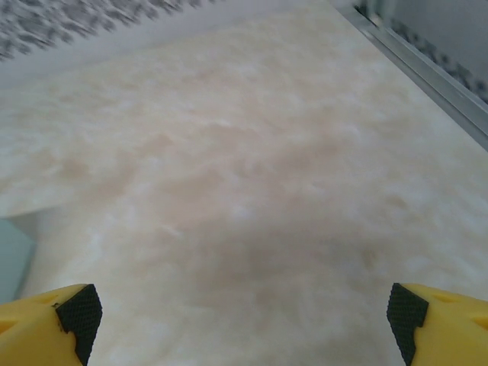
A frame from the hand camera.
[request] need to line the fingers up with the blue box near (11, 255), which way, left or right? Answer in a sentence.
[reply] Horizontally, the blue box near (11, 255) is offset from the gripper to the left.
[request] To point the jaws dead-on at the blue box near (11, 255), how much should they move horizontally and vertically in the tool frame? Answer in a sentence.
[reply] In the gripper frame, pointing the fingers straight at the blue box near (11, 255) calls for a shift of 167 mm left and 65 mm down.
